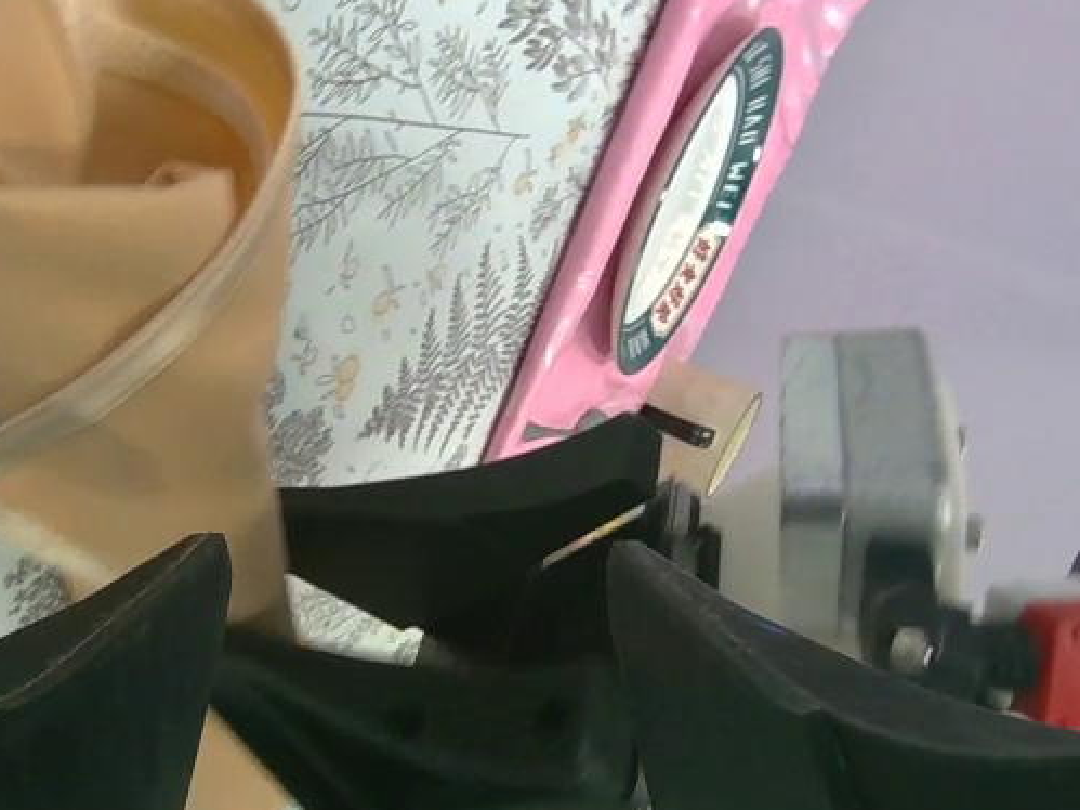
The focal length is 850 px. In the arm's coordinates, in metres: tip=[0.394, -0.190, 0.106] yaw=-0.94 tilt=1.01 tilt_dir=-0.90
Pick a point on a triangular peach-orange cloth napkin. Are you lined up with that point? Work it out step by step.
Triangular peach-orange cloth napkin: pixel (85, 113)
Where the gripper would land, going straight down: (211, 447)
Gap right in the image: about 0.006 m, after correcting for the viewing angle (in raw pixels, the point is left of the landing spot)
Gap up in the image: about 0.061 m
Image right, in the arm's axes = (cos(yaw), sin(yaw)) = (cos(-0.94), sin(-0.94)) = (0.590, -0.808)
Image up, in the arm's axes = (-sin(yaw), cos(yaw)) = (0.808, 0.590)
Move = gap right * image right + gap up * image up = 0.006 * (0.590, -0.808) + 0.061 * (0.808, 0.590) = (0.053, 0.031) m
New position = tip + move = (0.394, -0.190) + (0.053, 0.031) = (0.447, -0.159) m
Distance to move = sqrt(0.053^2 + 0.031^2) = 0.061 m
Lined up (within 0.02 m)? 0.061 >= 0.02, so no
